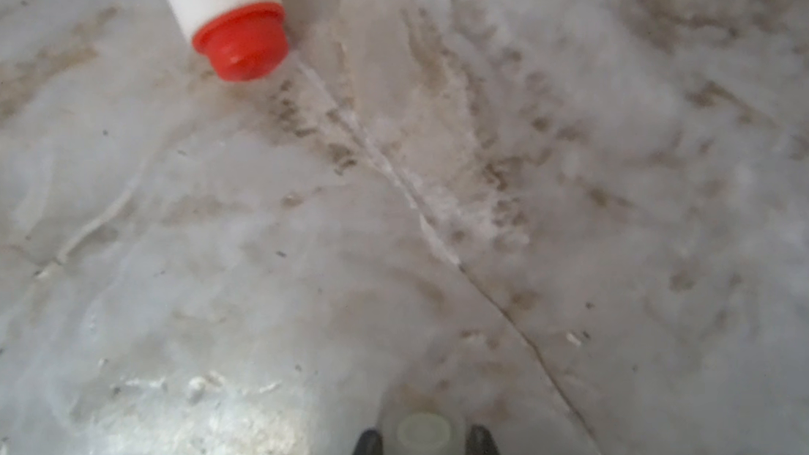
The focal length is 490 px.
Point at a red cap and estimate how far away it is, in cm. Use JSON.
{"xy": [242, 41], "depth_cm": 7.8}
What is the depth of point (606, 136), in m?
0.090
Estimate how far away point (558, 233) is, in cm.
9.2
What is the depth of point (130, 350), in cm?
9.8
